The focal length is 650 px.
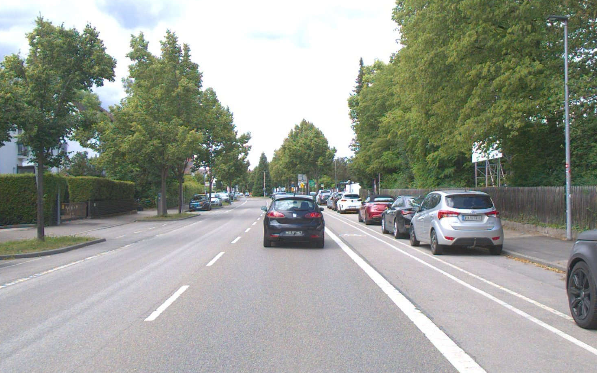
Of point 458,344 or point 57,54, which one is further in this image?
point 57,54

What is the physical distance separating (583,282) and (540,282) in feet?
12.6

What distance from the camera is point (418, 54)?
87.0 feet

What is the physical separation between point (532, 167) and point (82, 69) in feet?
53.0

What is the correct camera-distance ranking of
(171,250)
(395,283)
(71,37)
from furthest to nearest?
(71,37) > (171,250) > (395,283)

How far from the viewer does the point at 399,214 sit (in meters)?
22.4

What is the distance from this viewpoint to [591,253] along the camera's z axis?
7550 millimetres

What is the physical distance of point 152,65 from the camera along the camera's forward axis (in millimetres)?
41179

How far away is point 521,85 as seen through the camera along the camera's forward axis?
2188 centimetres

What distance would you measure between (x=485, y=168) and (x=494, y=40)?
1736cm

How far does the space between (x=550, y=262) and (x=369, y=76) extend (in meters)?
63.2

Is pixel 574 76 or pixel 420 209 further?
pixel 574 76

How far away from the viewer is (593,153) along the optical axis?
61.0ft

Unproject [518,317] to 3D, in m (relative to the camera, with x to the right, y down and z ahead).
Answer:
(2.76, 1.57, 8.17)

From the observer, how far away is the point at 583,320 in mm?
7791

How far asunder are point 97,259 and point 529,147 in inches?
646

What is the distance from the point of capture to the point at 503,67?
20.9 metres

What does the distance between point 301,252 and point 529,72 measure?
9.30 m

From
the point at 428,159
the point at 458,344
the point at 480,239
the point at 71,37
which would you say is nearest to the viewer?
the point at 458,344

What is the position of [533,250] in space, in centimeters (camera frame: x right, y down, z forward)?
(580, 151, 1603)

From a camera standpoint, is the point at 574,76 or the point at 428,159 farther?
the point at 428,159

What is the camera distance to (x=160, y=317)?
8.08 metres

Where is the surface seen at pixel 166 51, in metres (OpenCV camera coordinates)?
(-8.01, -7.78, 39.79)
